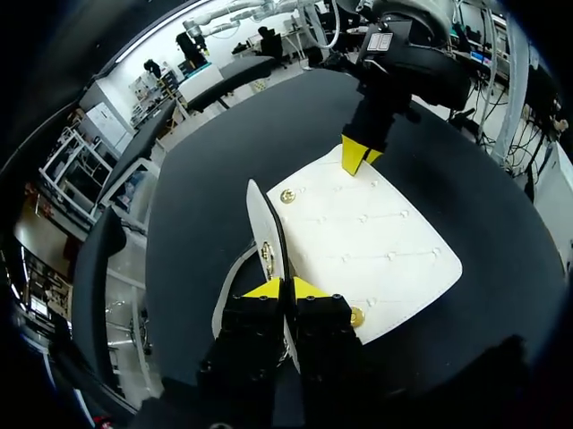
In this photo, does the gold snap located at column 286, row 197 lie less than 13 cm from the point the shot was taken from?
No.
Is the surface at column 407, row 288 nearer to the point the photo was taken from than the surface at column 263, row 175?
Yes.
What's the front-to-back distance from the surface at column 298, row 156 to the surface at column 146, row 96, relative to the camera? (in centimeters) Tell me briefly.
About 283.6 cm.
